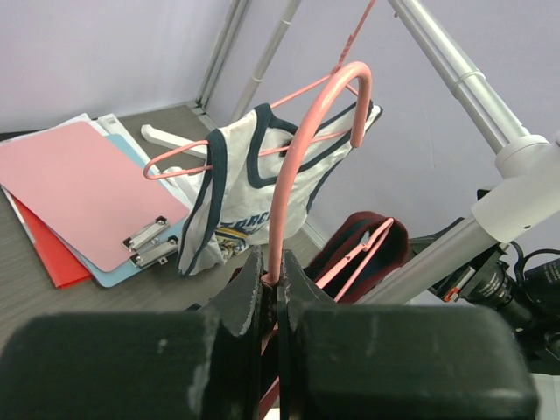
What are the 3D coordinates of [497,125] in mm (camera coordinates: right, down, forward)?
(117, -47, 184)

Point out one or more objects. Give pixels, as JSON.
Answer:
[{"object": "pink hanger", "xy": [302, 149]}]

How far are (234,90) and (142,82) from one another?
0.251 meters

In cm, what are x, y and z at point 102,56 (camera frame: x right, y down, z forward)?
(-35.7, -31.1, 68.2)

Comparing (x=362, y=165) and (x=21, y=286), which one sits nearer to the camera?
(x=21, y=286)

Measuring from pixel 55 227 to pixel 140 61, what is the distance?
413 mm

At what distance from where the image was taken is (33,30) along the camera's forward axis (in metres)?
0.553

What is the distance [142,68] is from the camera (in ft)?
2.556

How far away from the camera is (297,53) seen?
807 mm

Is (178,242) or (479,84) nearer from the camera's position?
(479,84)

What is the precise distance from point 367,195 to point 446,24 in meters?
0.387

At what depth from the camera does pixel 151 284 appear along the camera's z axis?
61.0 centimetres

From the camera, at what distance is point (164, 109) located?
910 millimetres

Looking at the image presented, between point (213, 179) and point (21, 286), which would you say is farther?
point (21, 286)

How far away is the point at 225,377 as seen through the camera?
49mm

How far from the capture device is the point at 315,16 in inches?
29.41

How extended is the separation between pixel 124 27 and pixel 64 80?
15.6 centimetres

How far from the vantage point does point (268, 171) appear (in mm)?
479
